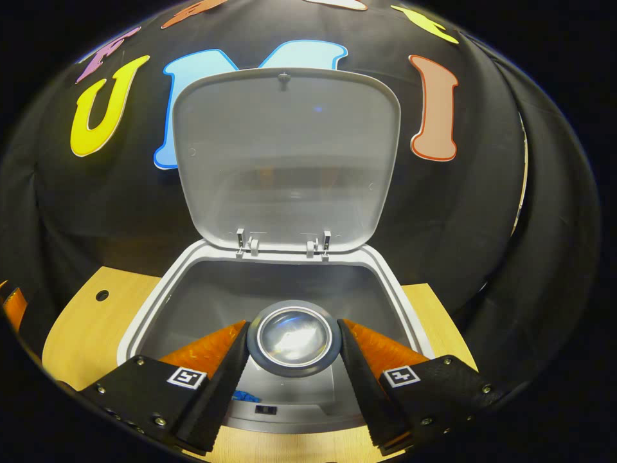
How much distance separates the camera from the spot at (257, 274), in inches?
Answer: 8.9in.
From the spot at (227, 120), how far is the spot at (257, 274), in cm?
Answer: 18.2cm.
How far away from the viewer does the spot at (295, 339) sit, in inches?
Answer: 4.3in.
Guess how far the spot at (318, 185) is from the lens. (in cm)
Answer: 17.7cm.
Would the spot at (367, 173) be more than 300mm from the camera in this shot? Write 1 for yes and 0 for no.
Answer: 0
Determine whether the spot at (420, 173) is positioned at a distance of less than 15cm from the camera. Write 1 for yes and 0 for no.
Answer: 0
